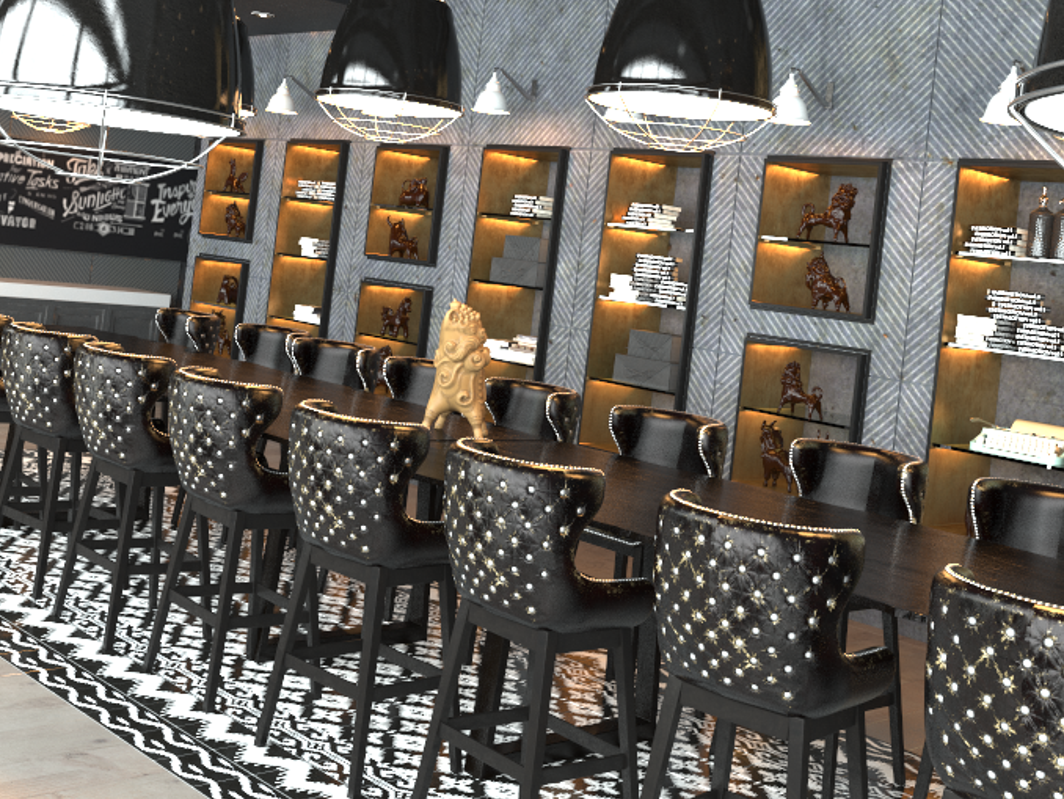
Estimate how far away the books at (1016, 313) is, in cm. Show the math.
Edges: (987, 312), (1046, 312)
Actual span ~ 28.0 cm
Apparent span = 1046 - 987 = 59 px
Focal length ~ 1390 px
Depth = focal length * actual span / apparent span = 1390 * 28.0 / 59 = 659.7 cm
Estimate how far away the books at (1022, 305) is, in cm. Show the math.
Edges: (990, 306), (1047, 309)
Actual span ~ 27.8 cm
Apparent span = sqrt((1047 - 990)**2 + (309 - 306)**2) = 57 px
Depth = focal length * actual span / apparent span = 1390 * 27.8 / 57 = 677.9 cm
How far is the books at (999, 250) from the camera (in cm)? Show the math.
Edges: (965, 246), (1025, 246)
Actual span ~ 29.3 cm
Apparent span = 1025 - 965 = 60 px
Depth = focal length * actual span / apparent span = 1390 * 29.3 / 60 = 678.8 cm
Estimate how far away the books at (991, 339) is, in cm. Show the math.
Edges: (955, 337), (1016, 337)
Actual span ~ 29.8 cm
Apparent span = 1016 - 955 = 61 px
Depth = focal length * actual span / apparent span = 1390 * 29.8 / 61 = 679.0 cm
